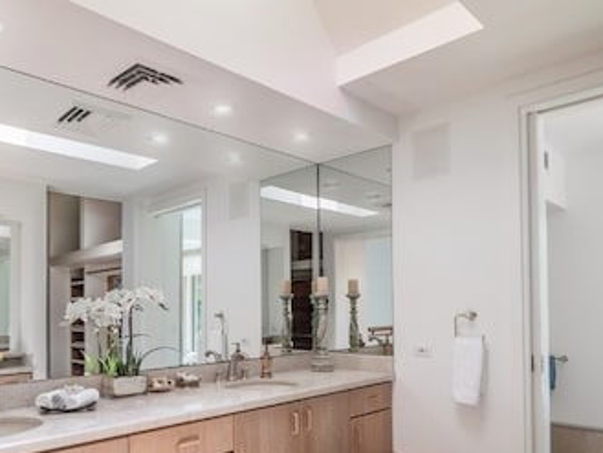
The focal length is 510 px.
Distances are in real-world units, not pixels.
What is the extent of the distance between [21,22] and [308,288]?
249 centimetres

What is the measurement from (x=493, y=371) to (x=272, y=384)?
1.25 m

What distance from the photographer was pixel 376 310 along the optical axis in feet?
11.8

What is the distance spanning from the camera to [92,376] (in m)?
2.29

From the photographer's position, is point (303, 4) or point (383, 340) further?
point (383, 340)

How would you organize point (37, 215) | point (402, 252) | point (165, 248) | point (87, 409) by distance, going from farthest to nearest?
point (402, 252) → point (165, 248) → point (37, 215) → point (87, 409)

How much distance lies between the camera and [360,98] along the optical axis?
3201 mm

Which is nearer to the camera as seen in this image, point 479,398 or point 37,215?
point 37,215

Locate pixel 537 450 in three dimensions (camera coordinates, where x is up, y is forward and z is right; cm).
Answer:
(-123, 285, 127)

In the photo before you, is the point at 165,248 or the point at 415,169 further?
the point at 415,169

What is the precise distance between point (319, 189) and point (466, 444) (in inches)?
77.4

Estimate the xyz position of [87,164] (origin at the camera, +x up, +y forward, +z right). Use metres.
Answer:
(0.32, 2.53, -1.10)

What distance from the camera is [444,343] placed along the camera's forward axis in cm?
318

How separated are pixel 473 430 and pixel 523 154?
1558 millimetres

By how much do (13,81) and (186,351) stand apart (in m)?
1.61

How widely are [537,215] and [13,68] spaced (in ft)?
8.88

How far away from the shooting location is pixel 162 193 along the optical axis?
9.27ft

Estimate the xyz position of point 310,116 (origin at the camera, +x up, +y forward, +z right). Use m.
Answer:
(0.57, 2.93, 0.02)

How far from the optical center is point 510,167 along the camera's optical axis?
309 cm

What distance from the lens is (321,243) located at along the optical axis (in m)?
3.82

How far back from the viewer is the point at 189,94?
2504 millimetres

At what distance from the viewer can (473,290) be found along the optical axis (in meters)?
3.13

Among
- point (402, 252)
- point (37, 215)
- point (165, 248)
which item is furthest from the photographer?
point (402, 252)
